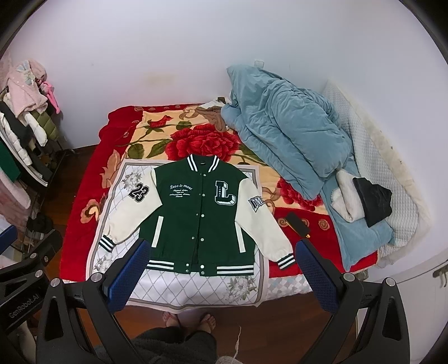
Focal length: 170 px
Judging by depth only, is the striped cuff at [286, 262] nearer to the viewer than the red rose blanket at [204, 143]?

yep

How far is the blue quilt at [283, 134] from where the picture was taken?

about 34.5 inches

Looking at this photo, what's the depth of pixel [332, 63]?

about 36.4 inches

Pixel [110, 251] or pixel [223, 109], farther from camera?

pixel [223, 109]

Depth to pixel [283, 154], please.

about 34.0 inches

Which has the larger depth value, pixel [305, 54] or pixel [303, 287]?

pixel [305, 54]

How far would I have to move to get from the red rose blanket at [204, 143] to the blue quilt at [283, 134] in a straight line?

about 18.1 inches

What's the range from the camera to pixel [132, 80]?

about 38.9 inches

